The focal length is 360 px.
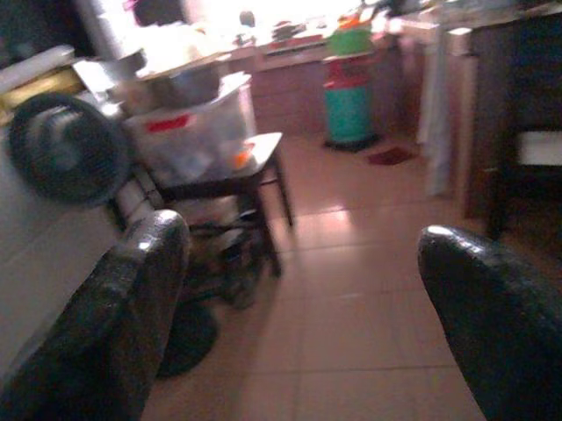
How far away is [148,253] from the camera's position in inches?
2.92

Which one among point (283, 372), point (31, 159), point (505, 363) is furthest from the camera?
point (283, 372)

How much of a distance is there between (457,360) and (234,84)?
1.210 meters

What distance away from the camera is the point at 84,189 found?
0.813 meters

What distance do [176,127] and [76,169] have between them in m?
0.318

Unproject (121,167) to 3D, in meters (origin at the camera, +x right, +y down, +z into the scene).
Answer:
(-0.363, -0.096, 0.797)

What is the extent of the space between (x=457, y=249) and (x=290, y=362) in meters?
1.026

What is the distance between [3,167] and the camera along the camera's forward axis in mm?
833

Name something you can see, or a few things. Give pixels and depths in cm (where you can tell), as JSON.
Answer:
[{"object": "fan", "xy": [65, 149], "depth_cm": 78.5}, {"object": "low dark table", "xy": [230, 185], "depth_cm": 113.3}, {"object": "clear plastic box", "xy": [192, 132]}]

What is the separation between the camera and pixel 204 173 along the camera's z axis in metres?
1.127

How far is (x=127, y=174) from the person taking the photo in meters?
0.823

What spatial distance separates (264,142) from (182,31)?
0.482 m

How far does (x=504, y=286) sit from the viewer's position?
0.069 m

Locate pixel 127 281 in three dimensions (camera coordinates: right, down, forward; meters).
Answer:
(-0.029, 0.013, 0.065)

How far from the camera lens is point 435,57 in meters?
1.331

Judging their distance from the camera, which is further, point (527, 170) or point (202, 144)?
point (202, 144)

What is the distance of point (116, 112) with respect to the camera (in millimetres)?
834

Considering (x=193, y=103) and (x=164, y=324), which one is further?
(x=193, y=103)
